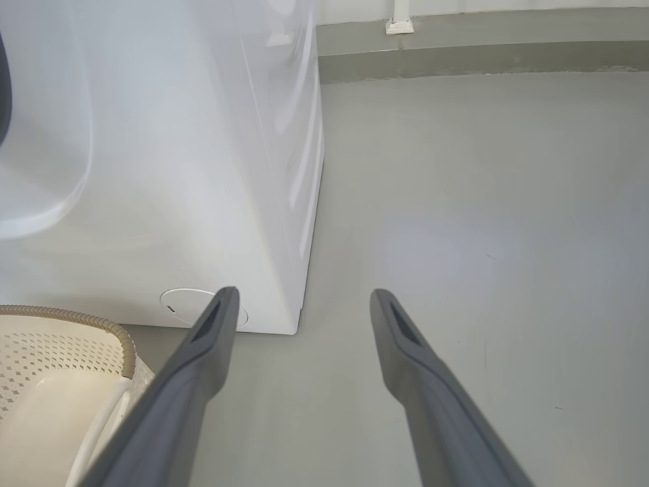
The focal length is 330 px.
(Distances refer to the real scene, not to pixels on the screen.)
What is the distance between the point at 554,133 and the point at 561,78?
22.5cm

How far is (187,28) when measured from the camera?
0.146 m

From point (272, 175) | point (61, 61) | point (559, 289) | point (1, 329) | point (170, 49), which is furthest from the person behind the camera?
point (559, 289)

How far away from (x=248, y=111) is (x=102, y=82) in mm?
83

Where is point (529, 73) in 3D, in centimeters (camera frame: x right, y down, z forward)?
(48.0, -39.8, 79.5)

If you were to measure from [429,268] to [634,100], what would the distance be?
616 millimetres

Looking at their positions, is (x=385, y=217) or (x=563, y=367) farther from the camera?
(x=385, y=217)

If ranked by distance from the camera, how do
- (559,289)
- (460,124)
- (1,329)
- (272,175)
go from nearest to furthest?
(272,175)
(1,329)
(559,289)
(460,124)

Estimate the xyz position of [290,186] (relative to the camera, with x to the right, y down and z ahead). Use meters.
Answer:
(-0.035, -0.059, 0.342)

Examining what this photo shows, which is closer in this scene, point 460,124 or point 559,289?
point 559,289

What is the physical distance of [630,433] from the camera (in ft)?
1.088

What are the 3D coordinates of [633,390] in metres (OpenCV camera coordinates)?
(0.324, 0.155, 0.357)

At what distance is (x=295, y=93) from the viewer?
0.351 m

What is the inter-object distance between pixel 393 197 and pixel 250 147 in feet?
1.313

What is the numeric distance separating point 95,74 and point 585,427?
0.506m

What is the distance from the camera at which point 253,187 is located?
0.745ft

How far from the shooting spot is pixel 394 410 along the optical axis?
0.368 metres

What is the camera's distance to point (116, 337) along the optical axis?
318mm

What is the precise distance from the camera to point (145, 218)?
0.255 meters

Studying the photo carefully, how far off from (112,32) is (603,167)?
715 millimetres

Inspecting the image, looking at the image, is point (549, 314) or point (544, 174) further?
point (544, 174)

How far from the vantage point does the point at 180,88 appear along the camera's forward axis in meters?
0.169

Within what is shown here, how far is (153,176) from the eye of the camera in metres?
0.219
